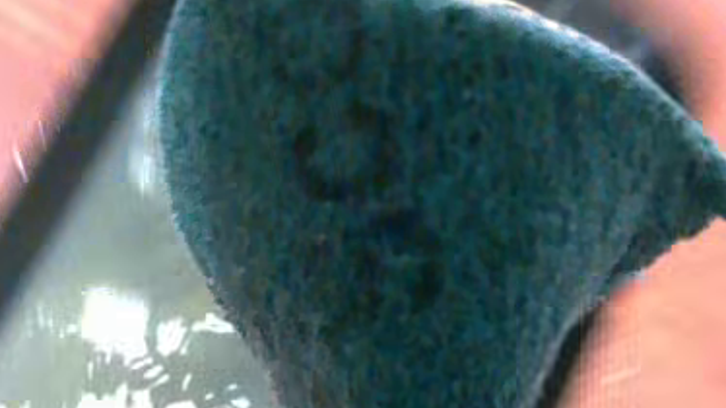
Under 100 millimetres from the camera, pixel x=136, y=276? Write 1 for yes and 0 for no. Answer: 0
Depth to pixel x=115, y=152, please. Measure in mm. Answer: About 224 millimetres.
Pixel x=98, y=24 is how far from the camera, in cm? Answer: About 22.3 centimetres.
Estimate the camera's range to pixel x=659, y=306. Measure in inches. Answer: About 10.2 inches.
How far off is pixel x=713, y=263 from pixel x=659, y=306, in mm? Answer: About 31 millimetres.
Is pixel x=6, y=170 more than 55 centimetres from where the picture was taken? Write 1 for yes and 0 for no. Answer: 0
